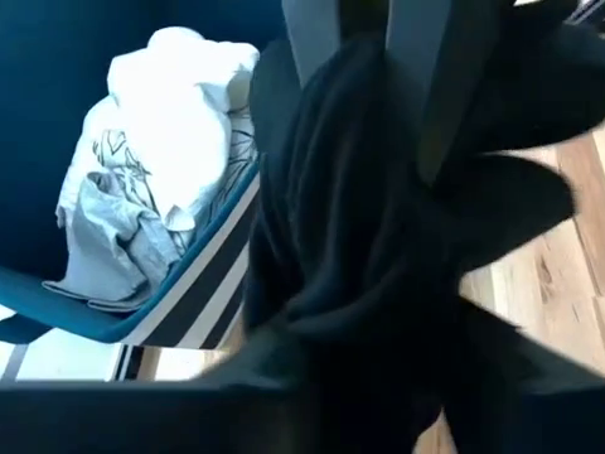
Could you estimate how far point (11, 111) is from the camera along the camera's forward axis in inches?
16.20

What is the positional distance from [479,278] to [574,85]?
37.9cm

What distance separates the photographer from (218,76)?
361 millimetres

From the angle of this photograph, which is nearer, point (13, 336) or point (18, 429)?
point (18, 429)

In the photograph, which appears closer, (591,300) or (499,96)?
(499,96)

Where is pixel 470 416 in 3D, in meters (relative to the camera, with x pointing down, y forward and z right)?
(0.035, 0.073, 0.031)

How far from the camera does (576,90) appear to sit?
0.075 metres

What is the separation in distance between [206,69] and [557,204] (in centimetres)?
34.4

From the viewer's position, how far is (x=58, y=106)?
1.476 feet

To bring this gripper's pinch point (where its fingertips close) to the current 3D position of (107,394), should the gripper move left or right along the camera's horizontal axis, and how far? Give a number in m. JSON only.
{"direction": "left", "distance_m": 0.038}

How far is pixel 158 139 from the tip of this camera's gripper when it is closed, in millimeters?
298

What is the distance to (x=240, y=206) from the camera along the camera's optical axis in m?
0.258

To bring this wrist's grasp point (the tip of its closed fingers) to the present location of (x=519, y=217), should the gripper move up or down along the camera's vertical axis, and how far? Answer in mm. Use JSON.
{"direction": "up", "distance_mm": 22}

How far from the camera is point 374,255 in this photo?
0.245ft

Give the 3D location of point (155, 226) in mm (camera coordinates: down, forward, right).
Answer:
(0, 354, -121)

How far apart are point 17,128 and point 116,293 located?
193mm

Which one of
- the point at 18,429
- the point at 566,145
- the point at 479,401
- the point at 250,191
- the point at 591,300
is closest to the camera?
the point at 18,429

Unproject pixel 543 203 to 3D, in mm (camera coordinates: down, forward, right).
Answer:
(-5, 78, 49)

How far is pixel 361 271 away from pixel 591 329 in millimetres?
395

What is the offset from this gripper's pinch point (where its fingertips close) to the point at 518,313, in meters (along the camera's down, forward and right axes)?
(0.067, 0.280, 0.196)

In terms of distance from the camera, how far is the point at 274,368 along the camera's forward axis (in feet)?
0.207

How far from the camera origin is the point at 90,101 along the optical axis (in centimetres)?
48.1

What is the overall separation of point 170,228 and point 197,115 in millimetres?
98

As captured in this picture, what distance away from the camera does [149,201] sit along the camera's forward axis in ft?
1.172

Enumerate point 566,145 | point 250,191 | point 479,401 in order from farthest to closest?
point 566,145 → point 250,191 → point 479,401

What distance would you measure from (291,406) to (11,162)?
0.453 metres

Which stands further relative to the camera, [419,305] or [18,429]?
[419,305]
